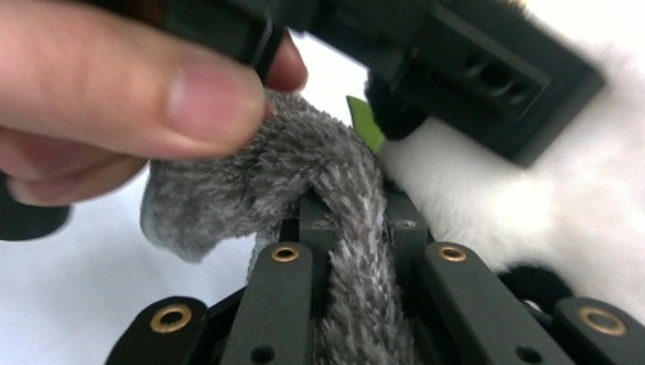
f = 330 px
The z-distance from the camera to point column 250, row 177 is 12 cm.
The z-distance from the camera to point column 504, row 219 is 10 cm.
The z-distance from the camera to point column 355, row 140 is 12 cm.
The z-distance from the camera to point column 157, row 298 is 19 cm.
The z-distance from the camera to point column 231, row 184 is 12 cm.
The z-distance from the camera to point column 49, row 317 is 19 cm.
